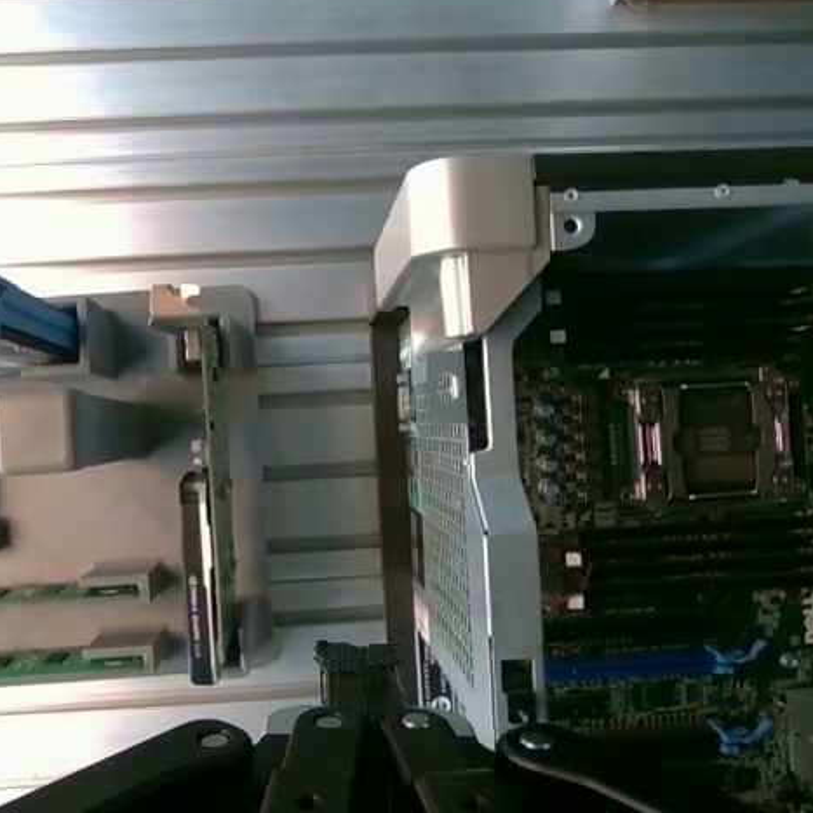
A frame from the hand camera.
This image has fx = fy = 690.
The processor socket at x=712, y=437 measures 0.09 m across.
